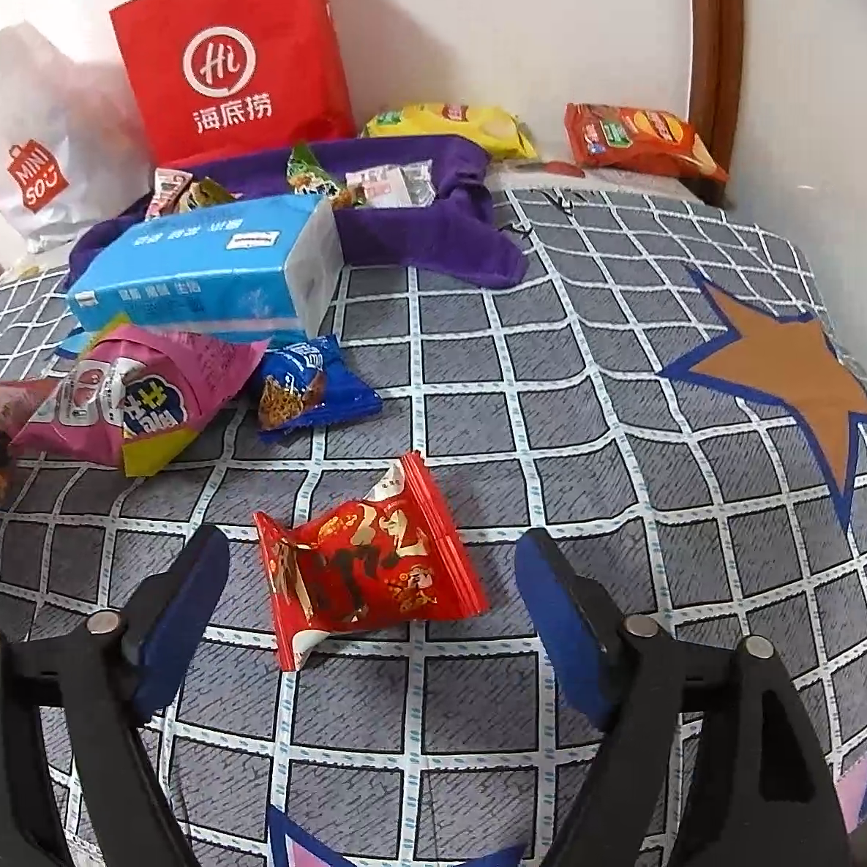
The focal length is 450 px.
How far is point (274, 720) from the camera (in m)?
0.121
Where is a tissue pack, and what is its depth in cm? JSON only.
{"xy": [209, 268], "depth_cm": 20.3}
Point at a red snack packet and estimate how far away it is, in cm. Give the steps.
Pixel: (364, 568)
Edges: (269, 585), (456, 529)
Apparent span = √((456 − 269)² + (585 − 529)²) = 195 px
True span ≈ 6.1 cm
Depth = focal length × true span ÷ apparent span = 450 × 6.1 ÷ 195 = 14.1 cm
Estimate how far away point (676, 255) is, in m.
0.256
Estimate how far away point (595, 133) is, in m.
0.379
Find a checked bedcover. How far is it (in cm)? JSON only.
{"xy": [582, 385], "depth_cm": 18.9}
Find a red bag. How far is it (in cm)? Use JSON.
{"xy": [232, 55], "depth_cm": 33.7}
